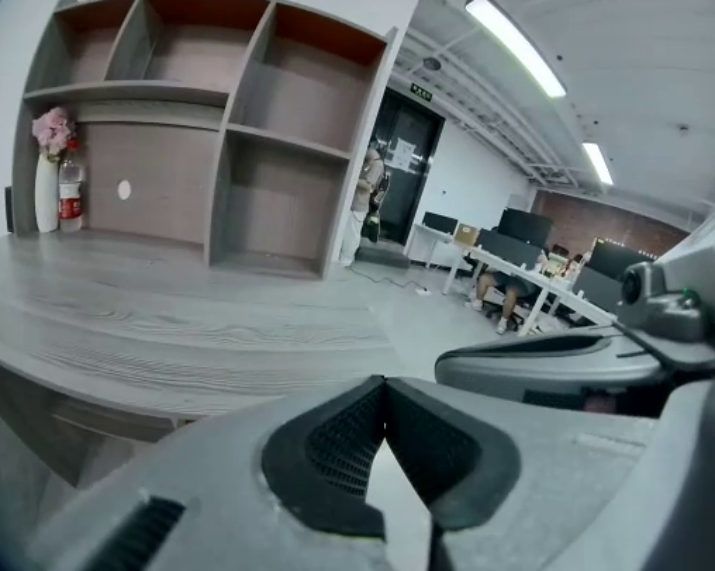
closer to camera: the spot at pixel (427, 135) or the spot at pixel (429, 395)?
(A) the spot at pixel (429, 395) (B) the spot at pixel (427, 135)
Answer:
A
closer one? the spot at pixel (376, 390) / the spot at pixel (560, 138)
(A) the spot at pixel (560, 138) (B) the spot at pixel (376, 390)
Answer:
B
Between the spot at pixel (362, 272) and the spot at pixel (272, 338), which is further from where the shot was taken?
(A) the spot at pixel (362, 272) (B) the spot at pixel (272, 338)
Answer:
A
Work out how far the spot at pixel (256, 393) is from the camera's viewpoint.
(A) 28.4 centimetres (B) 41.0 centimetres (C) 59.2 centimetres (D) 19.7 centimetres
Answer:
D
how far between the spot at pixel (427, 135) and the spot at pixel (560, 138)
(A) 580.3 centimetres (B) 357.5 centimetres (C) 220.2 centimetres
Answer:
C
How far are the spot at pixel (362, 272) and the spot at pixel (272, 338) from each other?
(A) 137.8 centimetres (B) 78.4 centimetres (C) 44.6 centimetres (D) 242.3 centimetres
Answer:
D
What is the true 3D distance from the spot at pixel (256, 393) to the spot at pixel (429, 395)?
(A) 29.9 centimetres (B) 7.3 centimetres (C) 18.7 centimetres (D) 11.7 centimetres
Answer:
C
